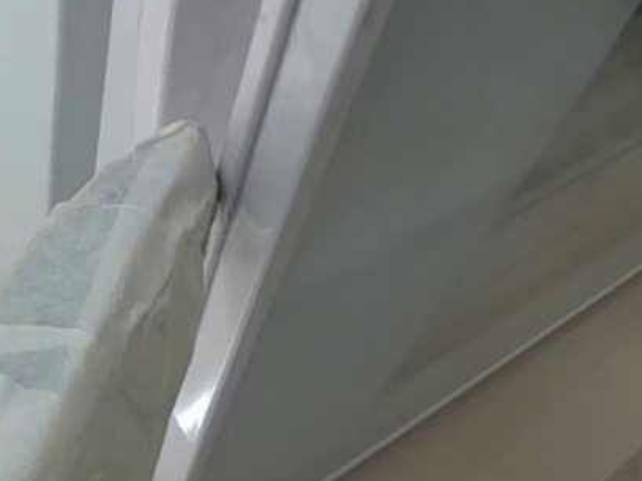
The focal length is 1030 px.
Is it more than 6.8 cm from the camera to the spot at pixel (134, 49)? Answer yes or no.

yes

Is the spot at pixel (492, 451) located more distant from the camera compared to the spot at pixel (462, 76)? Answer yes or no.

yes

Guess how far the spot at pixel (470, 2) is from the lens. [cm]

Looks like 12.9 cm.

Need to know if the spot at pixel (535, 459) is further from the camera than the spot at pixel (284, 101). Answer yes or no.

yes

